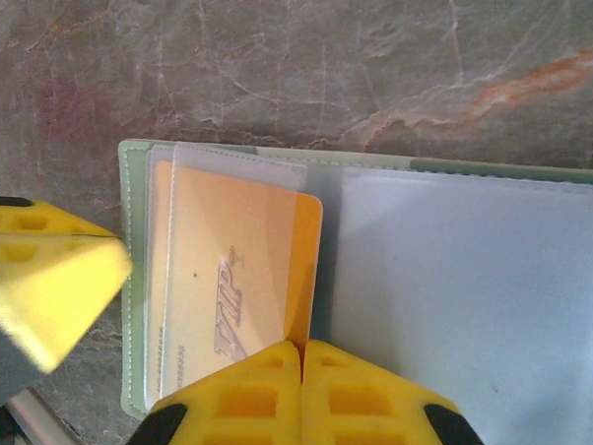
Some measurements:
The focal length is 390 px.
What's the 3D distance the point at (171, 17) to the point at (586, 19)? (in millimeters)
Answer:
Approx. 118 millimeters
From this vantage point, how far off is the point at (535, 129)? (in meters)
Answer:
Approx. 0.073 meters
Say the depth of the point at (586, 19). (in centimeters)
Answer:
Approx. 6.7 centimeters
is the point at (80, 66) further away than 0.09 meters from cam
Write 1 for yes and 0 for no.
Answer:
1
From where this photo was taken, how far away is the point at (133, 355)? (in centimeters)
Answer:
Approx. 15.0 centimeters
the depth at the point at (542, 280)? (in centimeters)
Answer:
Approx. 6.9 centimeters
